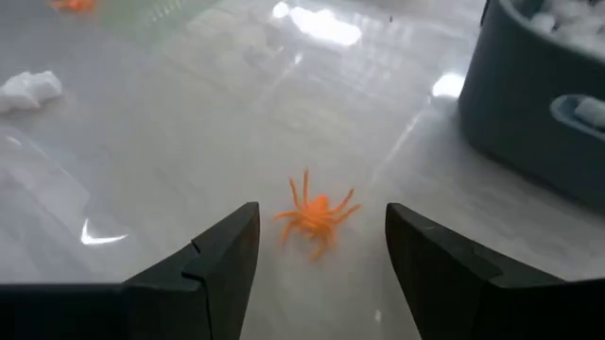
Relative to my gripper, is the blue-grey bin seen at 544,94 on the left or the right? Answer: right
How far forward is the orange spider seen at 312,213, measured from the fingertips along where the gripper points? Answer in centimetres. Answer: 1.8 centimeters
left/right distance from the fingertips to the orange spider seen at 312,213
Answer in centimetres. Answer: left: 0.6 centimeters
